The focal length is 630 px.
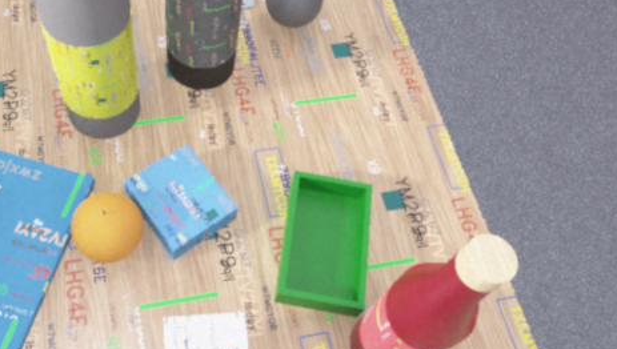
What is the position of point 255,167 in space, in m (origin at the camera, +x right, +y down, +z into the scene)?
(-0.055, -0.007, 0.645)

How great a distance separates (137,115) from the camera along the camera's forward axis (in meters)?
0.64

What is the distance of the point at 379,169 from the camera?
0.67 metres

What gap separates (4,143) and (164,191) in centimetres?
17.8

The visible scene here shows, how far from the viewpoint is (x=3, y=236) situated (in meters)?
0.55

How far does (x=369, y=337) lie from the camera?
52.2 cm

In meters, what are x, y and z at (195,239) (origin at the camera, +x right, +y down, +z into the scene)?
(-0.105, 0.060, 0.577)

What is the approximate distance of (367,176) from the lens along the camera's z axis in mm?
664

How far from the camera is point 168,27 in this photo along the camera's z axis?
2.009ft

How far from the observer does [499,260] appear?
0.38 m

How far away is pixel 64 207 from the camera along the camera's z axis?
0.58m
